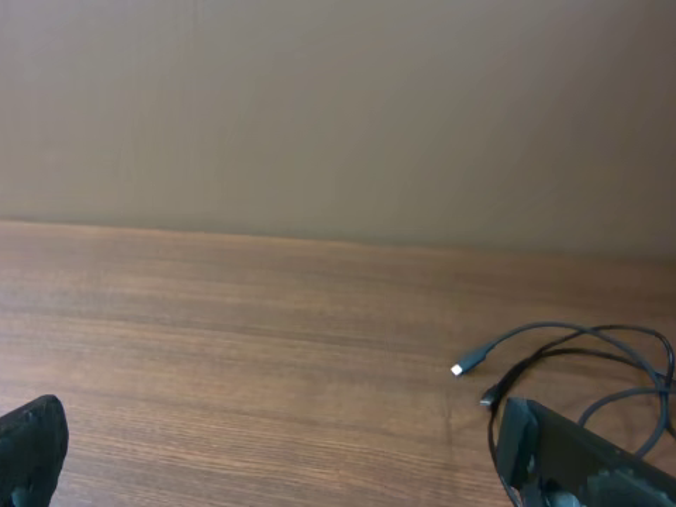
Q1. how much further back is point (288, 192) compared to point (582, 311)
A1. 0.122 m

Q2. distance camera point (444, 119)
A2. 0.581 m

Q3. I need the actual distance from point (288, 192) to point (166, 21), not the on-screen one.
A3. 0.261 m

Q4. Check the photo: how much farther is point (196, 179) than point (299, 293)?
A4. 0.120 m

